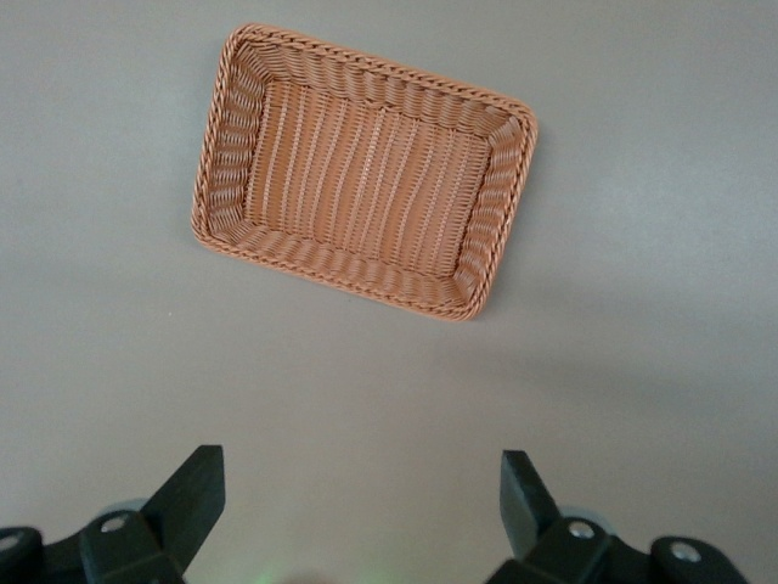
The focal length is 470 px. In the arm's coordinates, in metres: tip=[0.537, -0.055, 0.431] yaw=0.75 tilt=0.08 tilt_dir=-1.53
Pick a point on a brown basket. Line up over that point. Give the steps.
Brown basket: at (366, 175)
Where the gripper would land: (401, 303)
Offset right in the picture ≈ -0.040 m
Offset up in the picture ≈ 0.146 m
Picture right, in the arm's axes = (cos(yaw), sin(yaw)) = (cos(0.75), sin(0.75)) = (0.732, 0.682)
Picture up, in the arm's axes = (-sin(yaw), cos(yaw)) = (-0.682, 0.732)
Move = offset right * picture right + offset up * picture up = -0.040 * (0.732, 0.682) + 0.146 * (-0.682, 0.732) = (-0.129, 0.080) m
Goal = tip + move = (0.537, -0.055) + (-0.129, 0.080) = (0.408, 0.025) m
Length of the move = sqrt((-0.129)^2 + 0.080^2) = 0.152 m
Lined up before moving (within 0.02 m)? 0.152 >= 0.02, so no
